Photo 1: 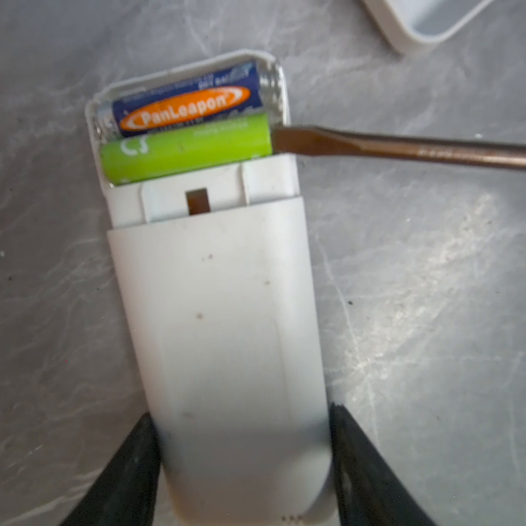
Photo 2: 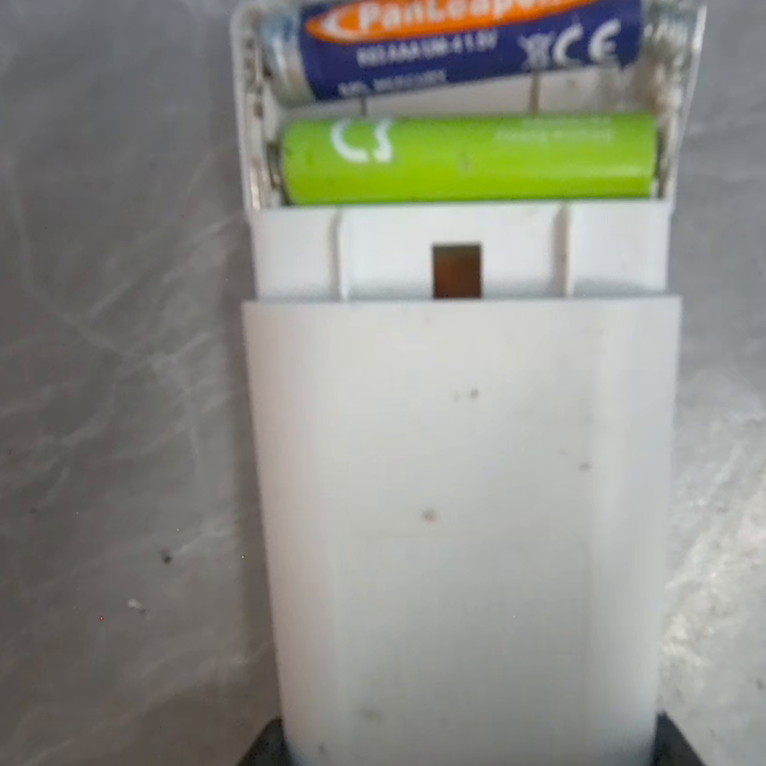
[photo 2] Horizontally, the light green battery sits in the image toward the right.
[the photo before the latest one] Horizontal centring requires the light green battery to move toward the right.
